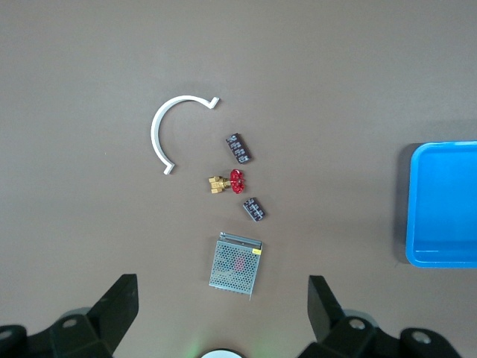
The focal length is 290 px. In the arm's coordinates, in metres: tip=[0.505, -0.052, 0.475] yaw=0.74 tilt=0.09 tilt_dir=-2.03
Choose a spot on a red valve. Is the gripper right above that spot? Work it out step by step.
Red valve: pixel (237, 182)
Going straight down, the gripper lands at: (254, 184)
Gap right in the picture ≈ -0.035 m
Gap up in the picture ≈ 0.009 m
Picture right, in the arm's axes = (cos(yaw), sin(yaw)) = (cos(0.74), sin(0.74)) = (0.738, 0.674)
Picture up, in the arm's axes = (-sin(yaw), cos(yaw)) = (-0.674, 0.738)
Move = gap right × picture right + gap up × picture up = -0.035 × (0.738, 0.674) + 0.009 × (-0.674, 0.738) = (-0.032, -0.017) m
Goal = tip + move = (0.505, -0.052) + (-0.032, -0.017) = (0.473, -0.069) m
Length of the move = √((-0.032)² + (-0.017)²) = 0.036 m
Lined up (within 0.02 m)? 0.036 ≥ 0.02, so no
